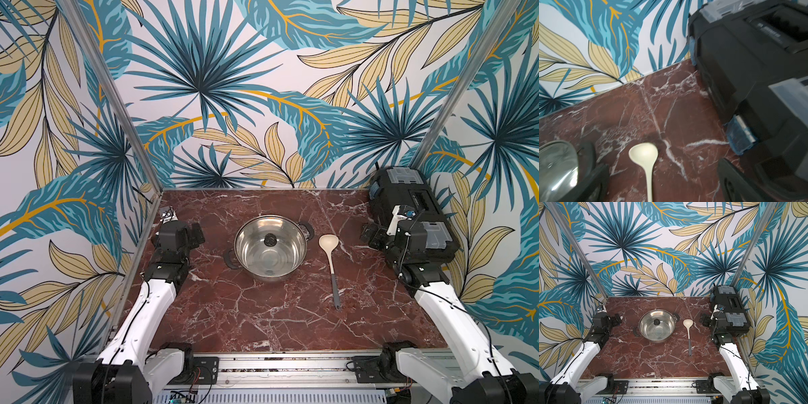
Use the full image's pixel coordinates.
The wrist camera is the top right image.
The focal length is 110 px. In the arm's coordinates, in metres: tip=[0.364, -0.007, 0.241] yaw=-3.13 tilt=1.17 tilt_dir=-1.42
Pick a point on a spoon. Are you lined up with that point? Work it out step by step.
Spoon: at (644, 154)
Where the gripper would land, going straight down: (691, 185)
Gap right in the picture ≈ -0.113 m
Gap up in the picture ≈ 0.064 m
Picture right, in the arm's axes = (cos(yaw), sin(yaw)) = (cos(-3.13), sin(-3.13)) = (-1.000, -0.012)
Picture up, in the arm's axes = (-sin(yaw), cos(yaw)) = (0.012, -1.000)
Move = gap right * picture right + gap up * picture up = -0.113 * (-1.000, -0.012) + 0.064 * (0.012, -1.000) = (0.114, -0.063) m
Goal = tip + move = (0.364, -0.007) + (0.114, -0.063) = (0.478, -0.070) m
Distance to move = sqrt(0.114^2 + (-0.063)^2) = 0.130 m
Lined up (within 0.02 m)? 0.130 >= 0.02, so no
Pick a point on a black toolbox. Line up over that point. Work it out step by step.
Black toolbox: at (748, 60)
Where the gripper would land, going straight down: (691, 185)
Gap right in the picture ≈ 0.129 m
Gap up in the picture ≈ 0.136 m
Picture right, in the arm's axes = (cos(yaw), sin(yaw)) = (cos(-3.13), sin(-3.13)) = (-1.000, -0.012)
Picture up, in the arm's axes = (-sin(yaw), cos(yaw)) = (0.012, -1.000)
Move = gap right * picture right + gap up * picture up = 0.129 * (-1.000, -0.012) + 0.136 * (0.012, -1.000) = (-0.127, -0.138) m
Goal = tip + move = (0.364, -0.007) + (-0.127, -0.138) = (0.237, -0.145) m
Distance to move = sqrt((-0.127)^2 + (-0.138)^2) = 0.188 m
Already lined up (within 0.02 m)? 0.188 >= 0.02, so no
